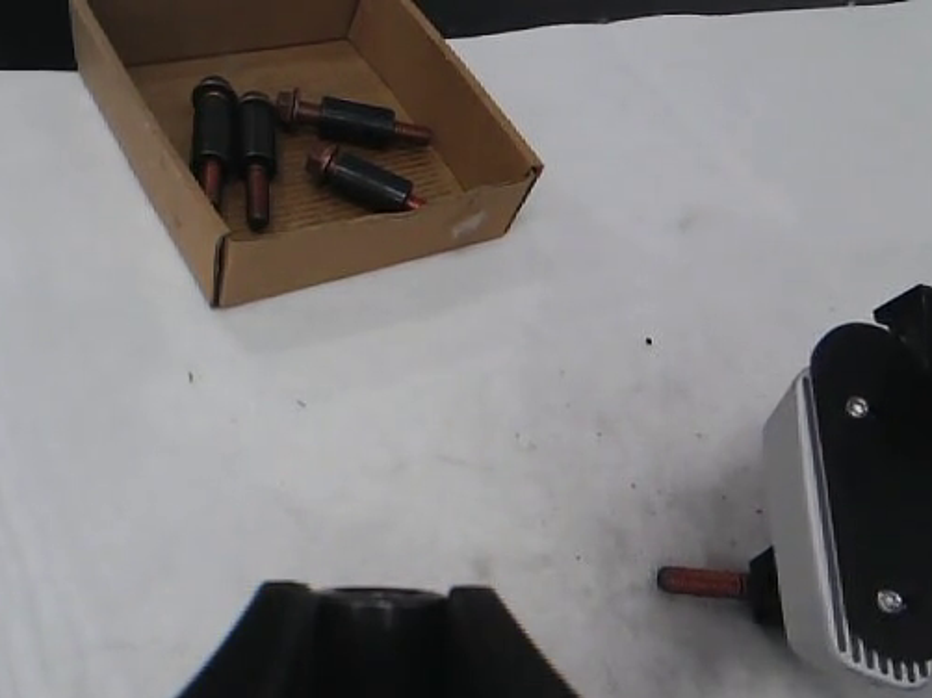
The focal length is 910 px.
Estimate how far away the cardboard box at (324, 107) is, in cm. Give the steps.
Real span ≈ 15.9 cm
Opposite edges: (128, 159), (466, 71)
Span in pixels = sqrt((466 - 128)^2 + (159 - 71)^2) = 349 px
Distance = focal length * real span / span in pixels = 910 * 15.9 / 349 = 41.5 cm
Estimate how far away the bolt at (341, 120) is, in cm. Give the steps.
Real span ≈ 7.5 cm
Opposite edges: (277, 108), (432, 137)
Span in pixels = sqrt((432 - 277)^2 + (137 - 108)^2) = 158 px
Distance = focal length * real span / span in pixels = 910 * 7.5 / 158 = 43.2 cm
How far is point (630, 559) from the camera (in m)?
0.338
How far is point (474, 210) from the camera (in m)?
0.391
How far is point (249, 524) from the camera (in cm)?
31.1
